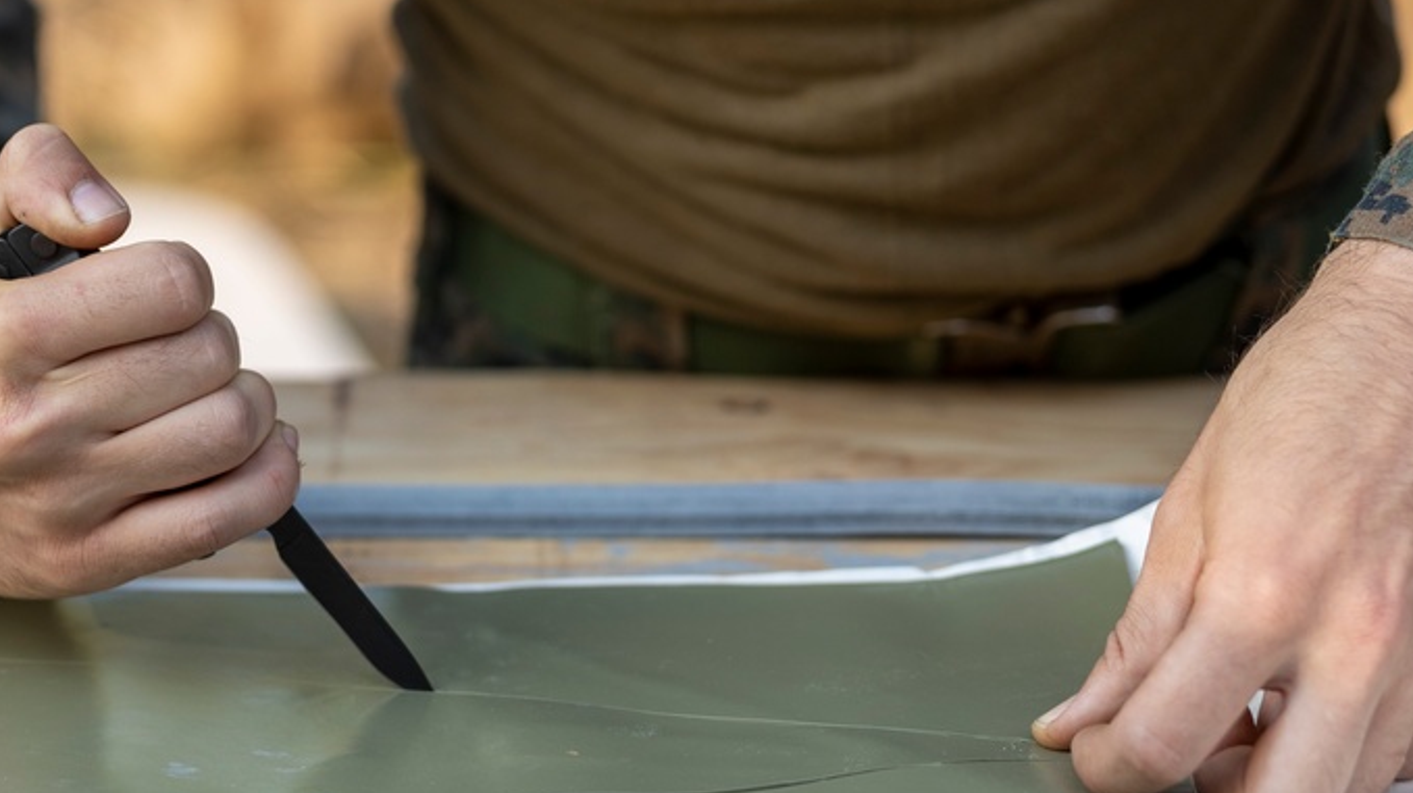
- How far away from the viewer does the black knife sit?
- 35.3 inches.
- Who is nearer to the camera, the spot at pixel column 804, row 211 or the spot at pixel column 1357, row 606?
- The spot at pixel column 1357, row 606.
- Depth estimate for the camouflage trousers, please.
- 48.4 inches.
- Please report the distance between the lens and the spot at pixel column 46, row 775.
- 33.5 inches.
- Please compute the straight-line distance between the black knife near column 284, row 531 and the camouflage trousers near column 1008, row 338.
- 16.8 inches.
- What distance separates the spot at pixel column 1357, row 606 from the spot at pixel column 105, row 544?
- 13.8 inches.
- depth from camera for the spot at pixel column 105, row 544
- 35.4 inches.
